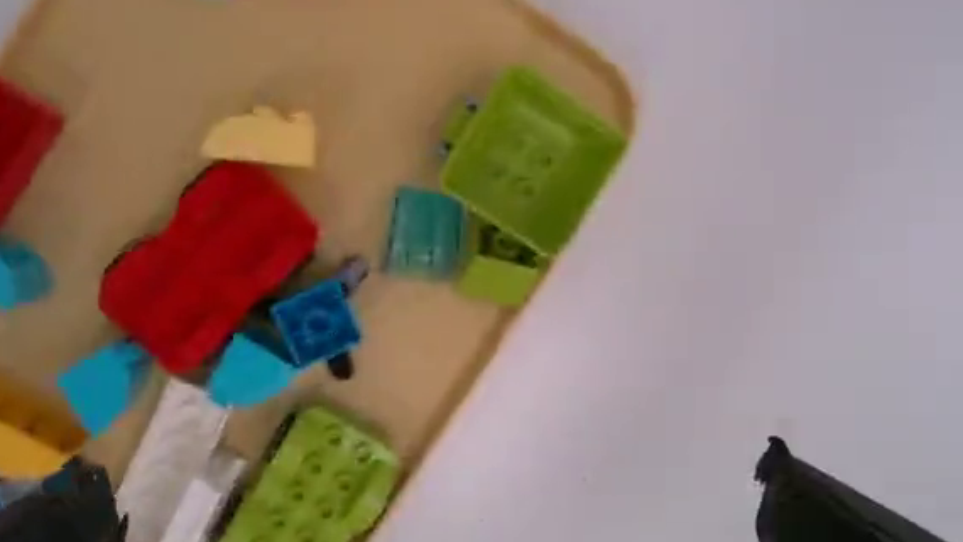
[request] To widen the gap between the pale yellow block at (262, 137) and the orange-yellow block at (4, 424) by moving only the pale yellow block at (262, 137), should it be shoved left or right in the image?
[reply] right
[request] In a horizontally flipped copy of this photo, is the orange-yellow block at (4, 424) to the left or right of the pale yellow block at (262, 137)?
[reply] right
